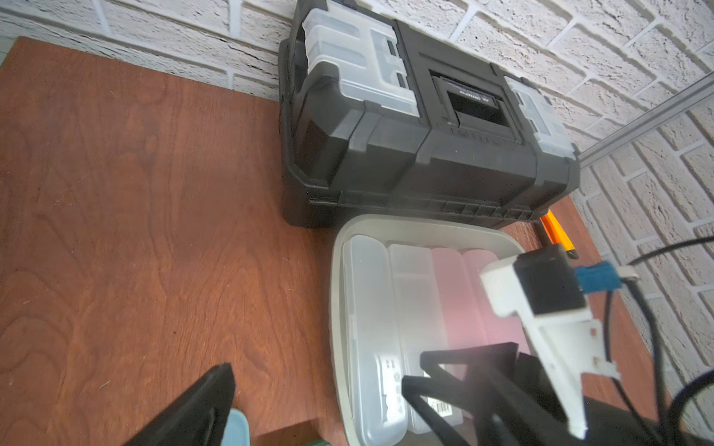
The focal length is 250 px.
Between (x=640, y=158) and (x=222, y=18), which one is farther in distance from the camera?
(x=640, y=158)

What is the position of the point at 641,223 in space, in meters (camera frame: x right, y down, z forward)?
(0.713, -0.015, 0.614)

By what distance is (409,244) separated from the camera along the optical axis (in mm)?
389

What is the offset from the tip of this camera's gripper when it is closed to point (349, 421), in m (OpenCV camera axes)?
(-0.002, 0.108, 0.125)

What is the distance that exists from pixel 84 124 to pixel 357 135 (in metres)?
0.334

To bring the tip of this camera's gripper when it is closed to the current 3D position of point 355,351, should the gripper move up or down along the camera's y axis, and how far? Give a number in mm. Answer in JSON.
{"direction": "down", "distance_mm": 75}

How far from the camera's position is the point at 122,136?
1.005 feet

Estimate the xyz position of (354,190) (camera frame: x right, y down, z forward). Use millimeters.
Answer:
(3, -38, 261)

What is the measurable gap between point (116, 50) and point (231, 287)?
0.349 metres

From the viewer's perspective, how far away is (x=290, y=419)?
25.6 cm

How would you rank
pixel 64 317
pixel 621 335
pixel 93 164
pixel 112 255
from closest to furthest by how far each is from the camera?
pixel 64 317 < pixel 112 255 < pixel 93 164 < pixel 621 335

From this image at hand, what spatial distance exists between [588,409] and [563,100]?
61.0 cm

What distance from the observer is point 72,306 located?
229 mm

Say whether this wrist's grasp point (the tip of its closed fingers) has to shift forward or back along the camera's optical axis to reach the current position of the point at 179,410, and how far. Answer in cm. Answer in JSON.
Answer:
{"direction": "back", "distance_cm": 2.7}

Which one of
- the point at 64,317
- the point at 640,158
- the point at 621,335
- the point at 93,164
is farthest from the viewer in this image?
the point at 640,158

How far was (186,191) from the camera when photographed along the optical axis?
0.308 metres

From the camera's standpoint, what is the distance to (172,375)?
0.236 meters

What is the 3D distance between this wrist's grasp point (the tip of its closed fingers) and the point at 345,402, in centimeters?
16.1

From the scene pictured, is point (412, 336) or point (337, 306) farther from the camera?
point (412, 336)

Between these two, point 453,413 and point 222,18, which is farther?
point 222,18

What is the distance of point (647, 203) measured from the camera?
0.605 metres

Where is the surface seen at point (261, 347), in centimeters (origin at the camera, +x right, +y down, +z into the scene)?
(-9.8, 12.0, 27.3)

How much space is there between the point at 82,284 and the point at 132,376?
0.097 m

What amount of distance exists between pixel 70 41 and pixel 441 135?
0.478 meters

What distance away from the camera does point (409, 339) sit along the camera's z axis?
1.031ft

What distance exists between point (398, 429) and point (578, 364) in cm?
18.7

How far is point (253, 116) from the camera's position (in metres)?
0.392
